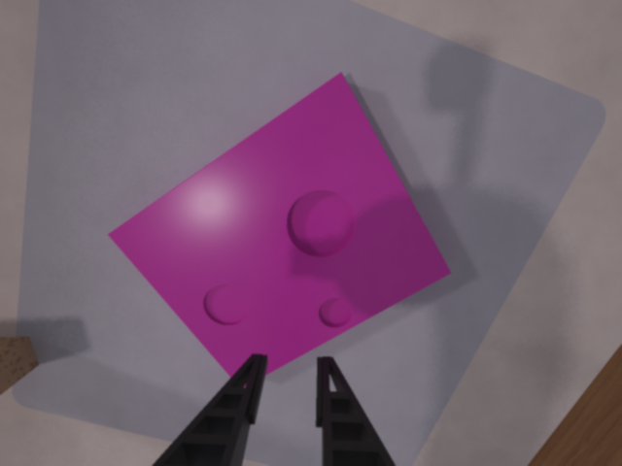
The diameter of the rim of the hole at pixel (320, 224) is 1.9 in.
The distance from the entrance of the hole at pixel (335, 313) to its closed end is 0.2 in.
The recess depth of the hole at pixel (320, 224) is 0.3 in.
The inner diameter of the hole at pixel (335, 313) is 1.0 in.
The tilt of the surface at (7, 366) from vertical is 0°.
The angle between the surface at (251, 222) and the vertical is 90°.
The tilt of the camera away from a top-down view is 15°.
